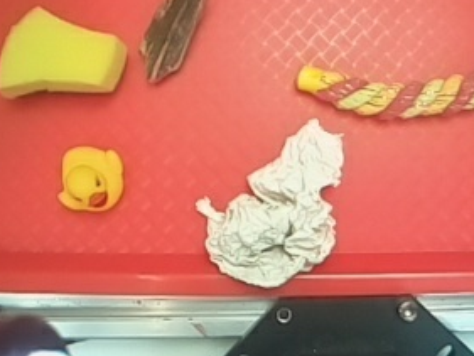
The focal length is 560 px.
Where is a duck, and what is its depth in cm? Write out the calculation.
Pixel: (90, 176)
Opposite edges: (91, 147), (91, 211)
Span in pixels = 211 − 147 = 64 px
Physical span ≈ 3.1 cm
Distance = focal length × physical span / span in pixels = 560 × 3.1 / 64 = 27.1 cm
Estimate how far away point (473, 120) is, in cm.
28.8
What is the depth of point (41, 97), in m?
0.287
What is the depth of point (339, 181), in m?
0.283
